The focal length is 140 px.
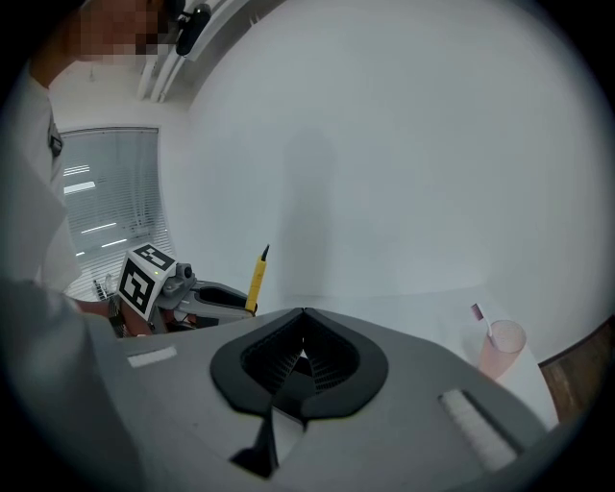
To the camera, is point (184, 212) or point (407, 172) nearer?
point (407, 172)

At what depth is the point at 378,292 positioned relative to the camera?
0.484 meters

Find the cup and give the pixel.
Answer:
[500,348]

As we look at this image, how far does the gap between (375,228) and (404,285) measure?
0.740ft

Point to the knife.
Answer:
(257, 279)

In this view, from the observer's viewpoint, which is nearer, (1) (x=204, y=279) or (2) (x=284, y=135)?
(2) (x=284, y=135)

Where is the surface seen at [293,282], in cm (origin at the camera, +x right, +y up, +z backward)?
(-6.6, -17.3, -63.1)

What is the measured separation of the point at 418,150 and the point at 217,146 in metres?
0.914

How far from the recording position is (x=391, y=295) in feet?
1.513

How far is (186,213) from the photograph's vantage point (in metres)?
0.856

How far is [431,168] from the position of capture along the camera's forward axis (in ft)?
0.981

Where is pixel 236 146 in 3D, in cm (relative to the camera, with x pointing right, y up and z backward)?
(-34.1, 46.1, -57.7)

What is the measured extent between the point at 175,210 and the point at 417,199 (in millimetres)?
1311

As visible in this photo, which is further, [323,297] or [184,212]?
[184,212]

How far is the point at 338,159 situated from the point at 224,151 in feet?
1.999

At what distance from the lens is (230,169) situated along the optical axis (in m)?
0.626

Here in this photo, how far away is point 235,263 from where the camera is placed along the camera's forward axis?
0.771 metres

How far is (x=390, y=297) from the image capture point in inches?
17.85

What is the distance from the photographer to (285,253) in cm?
60.8
